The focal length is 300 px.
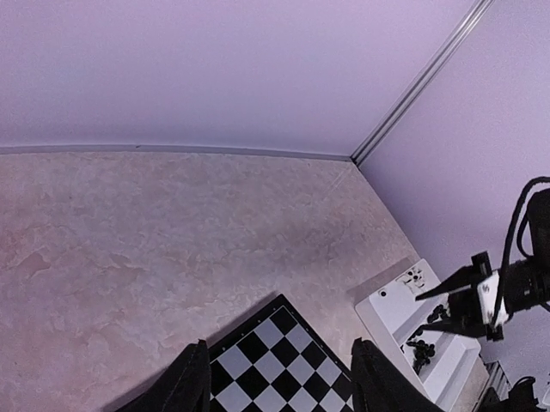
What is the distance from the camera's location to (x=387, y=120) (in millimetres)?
811

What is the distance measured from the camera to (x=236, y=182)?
545 mm

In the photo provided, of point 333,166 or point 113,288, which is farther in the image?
point 333,166

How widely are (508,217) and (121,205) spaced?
2.648 feet

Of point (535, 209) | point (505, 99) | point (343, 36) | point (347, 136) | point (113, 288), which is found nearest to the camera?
point (535, 209)

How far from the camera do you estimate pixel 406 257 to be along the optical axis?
0.671 m

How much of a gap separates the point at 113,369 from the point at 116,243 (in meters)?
0.161

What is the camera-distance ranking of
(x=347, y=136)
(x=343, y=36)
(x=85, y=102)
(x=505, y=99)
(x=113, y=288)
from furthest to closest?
(x=347, y=136)
(x=505, y=99)
(x=343, y=36)
(x=85, y=102)
(x=113, y=288)

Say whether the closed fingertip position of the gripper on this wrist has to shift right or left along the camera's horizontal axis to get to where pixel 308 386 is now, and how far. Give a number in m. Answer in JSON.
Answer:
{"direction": "right", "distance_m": 0.039}

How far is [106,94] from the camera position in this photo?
398 mm

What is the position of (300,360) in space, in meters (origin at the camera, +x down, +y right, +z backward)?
(0.197, 0.031, -0.355)

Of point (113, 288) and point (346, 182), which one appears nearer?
point (113, 288)

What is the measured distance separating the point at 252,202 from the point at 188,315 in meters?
0.244

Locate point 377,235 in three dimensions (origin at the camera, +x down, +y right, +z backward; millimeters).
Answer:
(66, 232, -665)

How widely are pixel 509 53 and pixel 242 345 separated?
845mm

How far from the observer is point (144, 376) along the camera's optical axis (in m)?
0.268

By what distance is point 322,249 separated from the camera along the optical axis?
0.543 metres

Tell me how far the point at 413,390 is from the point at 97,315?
331 mm

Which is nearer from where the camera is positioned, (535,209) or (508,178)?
(535,209)

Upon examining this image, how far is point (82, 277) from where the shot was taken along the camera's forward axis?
29.9 centimetres

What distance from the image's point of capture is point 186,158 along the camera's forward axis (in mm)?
520

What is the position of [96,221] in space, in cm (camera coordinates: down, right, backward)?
(1.9, -23.8, -35.6)

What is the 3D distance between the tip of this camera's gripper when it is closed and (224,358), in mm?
257

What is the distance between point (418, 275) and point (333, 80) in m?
0.471

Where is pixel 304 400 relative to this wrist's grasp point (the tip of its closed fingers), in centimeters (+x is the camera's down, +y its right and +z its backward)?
(18.6, 3.4, -22.4)

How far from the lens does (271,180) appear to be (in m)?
0.602

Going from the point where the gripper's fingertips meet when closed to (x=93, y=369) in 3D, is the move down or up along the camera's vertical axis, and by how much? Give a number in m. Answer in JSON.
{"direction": "down", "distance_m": 0.118}
